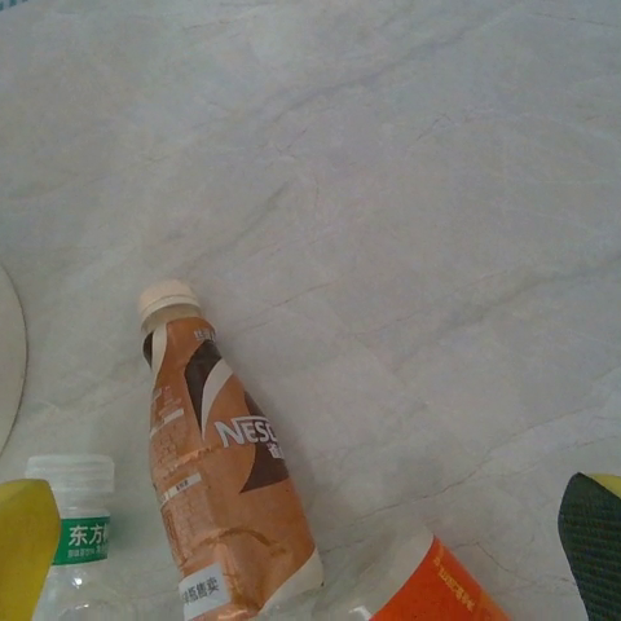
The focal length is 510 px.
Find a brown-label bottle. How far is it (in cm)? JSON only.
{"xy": [230, 505], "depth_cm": 19.6}
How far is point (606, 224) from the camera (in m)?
0.260
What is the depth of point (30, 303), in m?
0.315
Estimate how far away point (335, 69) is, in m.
0.324
